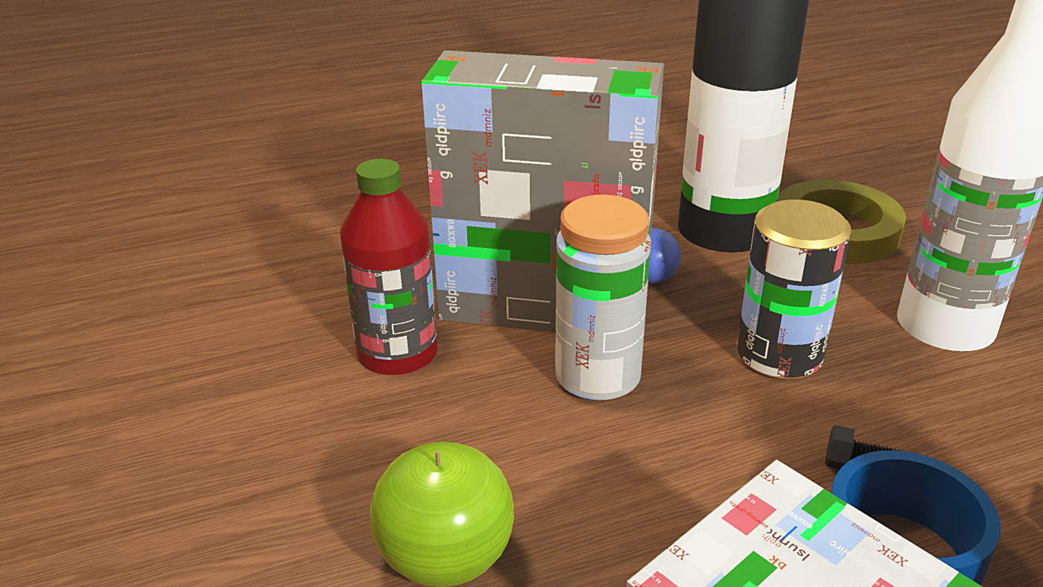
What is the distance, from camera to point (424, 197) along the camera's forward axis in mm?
962

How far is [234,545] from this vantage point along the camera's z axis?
1.945 feet

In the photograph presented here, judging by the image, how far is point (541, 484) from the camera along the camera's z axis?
633 millimetres

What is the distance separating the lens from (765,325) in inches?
27.44

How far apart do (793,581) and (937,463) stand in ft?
0.60

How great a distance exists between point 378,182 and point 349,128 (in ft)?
1.55

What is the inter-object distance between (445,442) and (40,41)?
1.11 m

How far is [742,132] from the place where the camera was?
0.80 metres

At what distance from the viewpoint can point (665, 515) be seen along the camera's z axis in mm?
609

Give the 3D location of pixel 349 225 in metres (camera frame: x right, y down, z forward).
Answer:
(-0.122, -0.048, 0.677)

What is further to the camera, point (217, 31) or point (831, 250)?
point (217, 31)

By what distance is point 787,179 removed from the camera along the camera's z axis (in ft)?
3.23

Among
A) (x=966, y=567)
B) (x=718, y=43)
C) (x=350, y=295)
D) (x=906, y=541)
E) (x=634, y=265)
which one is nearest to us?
(x=906, y=541)

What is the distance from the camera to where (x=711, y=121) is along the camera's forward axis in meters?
0.81

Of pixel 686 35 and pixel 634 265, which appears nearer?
pixel 634 265

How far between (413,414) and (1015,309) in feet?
1.65

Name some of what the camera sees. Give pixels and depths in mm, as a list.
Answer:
- box (527, 170): 694 mm
- can (792, 287): 670 mm

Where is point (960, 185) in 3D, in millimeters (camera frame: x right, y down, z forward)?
(313, -77, 681)
